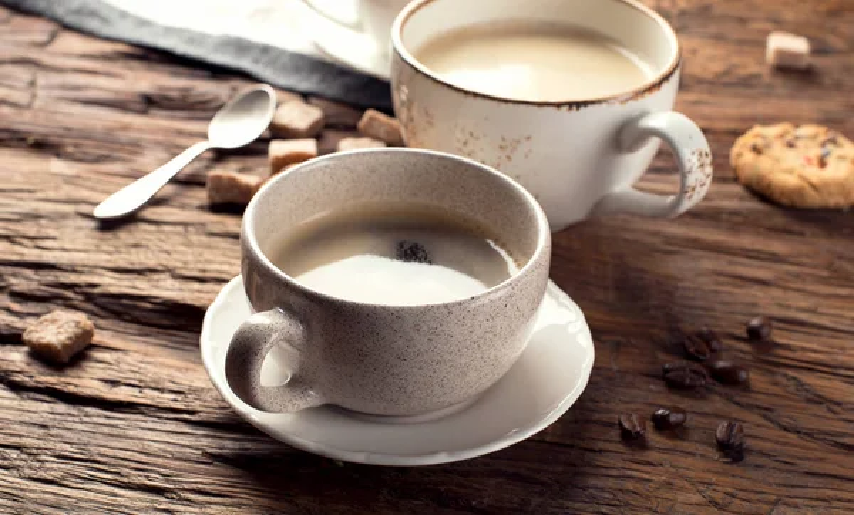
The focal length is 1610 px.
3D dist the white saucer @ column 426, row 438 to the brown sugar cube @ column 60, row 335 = 14.3 cm
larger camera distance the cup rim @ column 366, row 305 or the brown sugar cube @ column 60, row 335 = the brown sugar cube
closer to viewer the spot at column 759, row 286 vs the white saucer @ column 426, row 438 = the white saucer @ column 426, row 438
